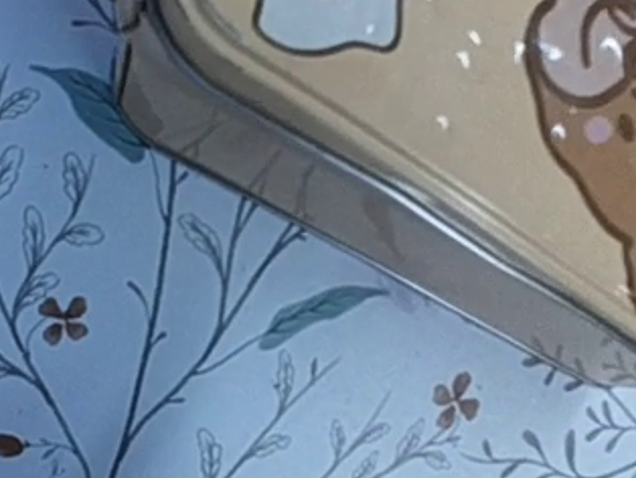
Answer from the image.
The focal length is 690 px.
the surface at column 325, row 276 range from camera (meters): 0.172
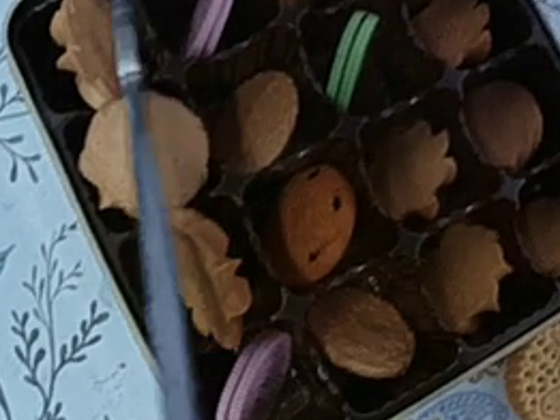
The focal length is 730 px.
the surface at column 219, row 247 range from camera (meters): 0.221
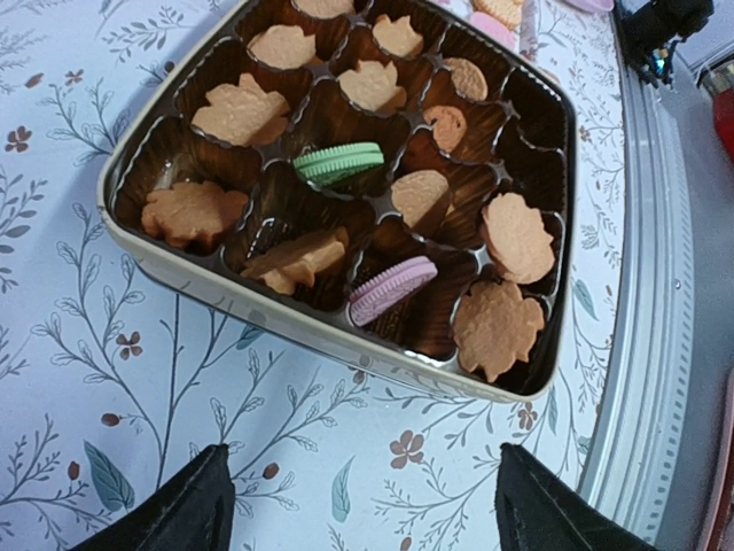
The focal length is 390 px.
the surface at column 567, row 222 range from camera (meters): 0.167
